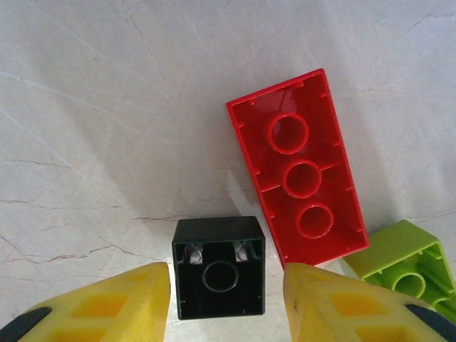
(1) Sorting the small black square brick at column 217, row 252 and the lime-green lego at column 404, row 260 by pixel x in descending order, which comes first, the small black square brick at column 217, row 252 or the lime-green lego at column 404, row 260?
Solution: The lime-green lego
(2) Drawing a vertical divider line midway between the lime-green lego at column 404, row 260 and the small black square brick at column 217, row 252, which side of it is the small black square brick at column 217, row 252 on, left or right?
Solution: Left
